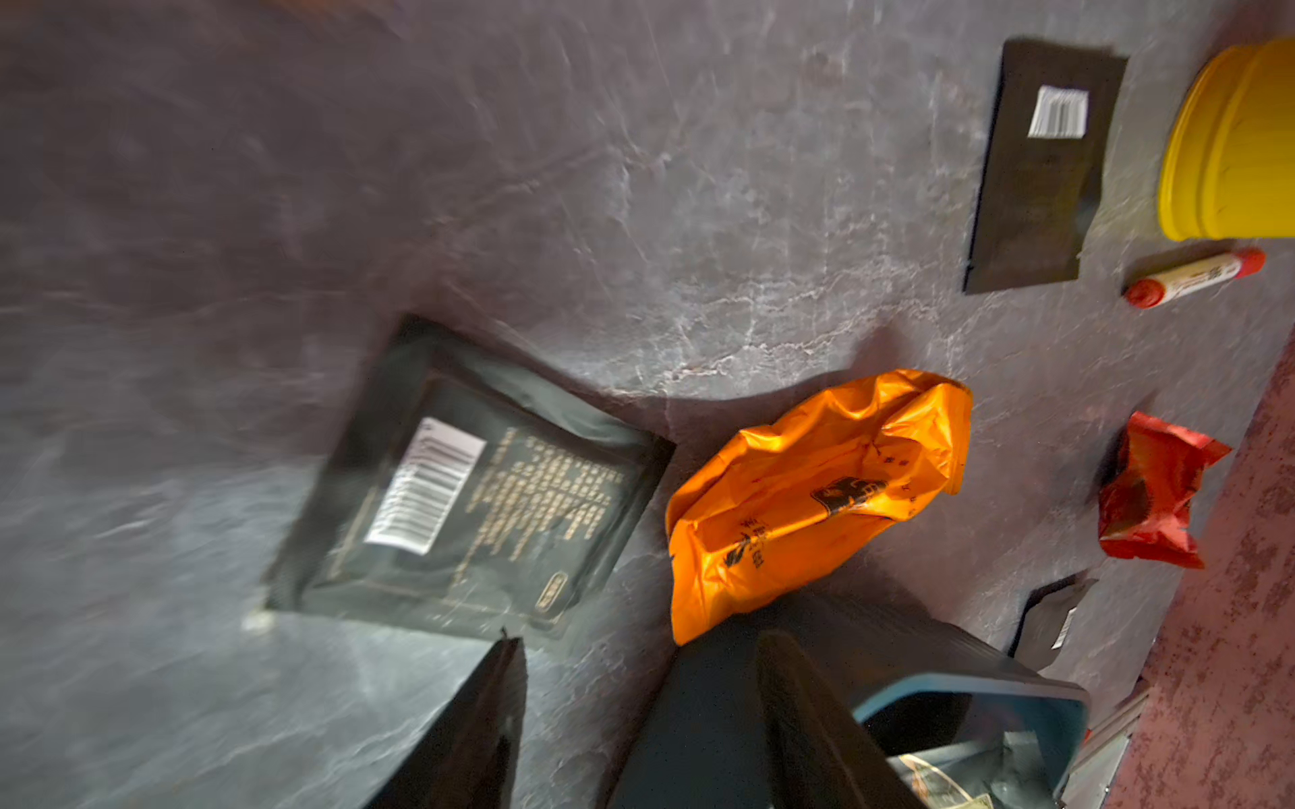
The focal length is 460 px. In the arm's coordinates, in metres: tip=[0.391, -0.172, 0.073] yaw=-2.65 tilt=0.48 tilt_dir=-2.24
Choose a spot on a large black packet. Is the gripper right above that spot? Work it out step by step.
Large black packet: at (483, 493)
Where the gripper would land: (564, 522)
Error right in the picture ≈ -0.024 m
Error up in the picture ≈ 0.014 m
Picture right, in the arm's axes = (cos(yaw), sin(yaw)) = (cos(-2.65), sin(-2.65)) = (-0.882, -0.472)
Picture up, in the arm's axes = (-sin(yaw), cos(yaw)) = (0.472, -0.882)
Move = error right · picture right + error up · picture up = -0.024 · (-0.882, -0.472) + 0.014 · (0.472, -0.882) = (0.028, -0.001) m
New position = tip + move = (0.391, -0.172) + (0.028, -0.001) = (0.419, -0.173) m
Distance to move = √(0.028² + (-0.001)²) = 0.028 m
Lined up (within 0.02 m)? 0.028 ≥ 0.02, so no
